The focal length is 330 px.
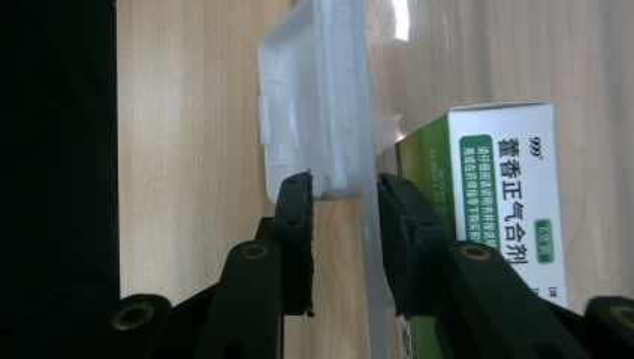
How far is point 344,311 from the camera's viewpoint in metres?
0.181

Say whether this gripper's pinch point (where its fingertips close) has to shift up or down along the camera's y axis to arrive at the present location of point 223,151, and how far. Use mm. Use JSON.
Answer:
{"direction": "up", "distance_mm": 22}

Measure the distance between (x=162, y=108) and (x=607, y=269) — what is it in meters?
0.264

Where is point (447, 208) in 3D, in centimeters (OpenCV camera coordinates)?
(3.4, 0.8, 8.5)

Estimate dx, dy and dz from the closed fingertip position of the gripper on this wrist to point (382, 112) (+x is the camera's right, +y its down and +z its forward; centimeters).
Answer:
(2.8, -4.4, 7.1)

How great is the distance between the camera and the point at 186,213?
18.6 cm

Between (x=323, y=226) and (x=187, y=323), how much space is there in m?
0.123

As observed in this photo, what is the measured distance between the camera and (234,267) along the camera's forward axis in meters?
0.066

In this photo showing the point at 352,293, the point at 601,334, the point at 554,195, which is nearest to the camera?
the point at 601,334

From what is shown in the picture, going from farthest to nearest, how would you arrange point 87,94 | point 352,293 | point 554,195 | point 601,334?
point 87,94 > point 352,293 > point 554,195 > point 601,334

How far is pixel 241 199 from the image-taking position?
18.5cm

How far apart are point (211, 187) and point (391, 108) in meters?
0.112

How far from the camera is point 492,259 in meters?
0.066

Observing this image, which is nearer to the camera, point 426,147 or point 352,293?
point 426,147

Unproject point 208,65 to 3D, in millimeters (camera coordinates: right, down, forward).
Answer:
(-63, -66, 188)

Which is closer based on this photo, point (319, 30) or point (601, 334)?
point (601, 334)

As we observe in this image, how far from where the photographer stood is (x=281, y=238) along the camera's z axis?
2.99 inches

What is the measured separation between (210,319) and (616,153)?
0.735ft

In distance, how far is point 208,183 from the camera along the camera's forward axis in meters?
0.186

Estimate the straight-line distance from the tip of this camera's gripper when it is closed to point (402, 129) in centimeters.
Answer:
8.8

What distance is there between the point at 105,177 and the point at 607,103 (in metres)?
0.324

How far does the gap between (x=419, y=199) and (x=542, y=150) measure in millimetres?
36

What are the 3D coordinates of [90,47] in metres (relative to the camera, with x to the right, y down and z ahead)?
(-0.175, -0.102, 0.249)

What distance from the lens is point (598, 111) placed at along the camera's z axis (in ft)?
0.585

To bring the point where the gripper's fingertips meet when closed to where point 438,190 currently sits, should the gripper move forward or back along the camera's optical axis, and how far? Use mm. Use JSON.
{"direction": "back", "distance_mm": 24}

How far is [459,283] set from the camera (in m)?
0.061

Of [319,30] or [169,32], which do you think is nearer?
[319,30]
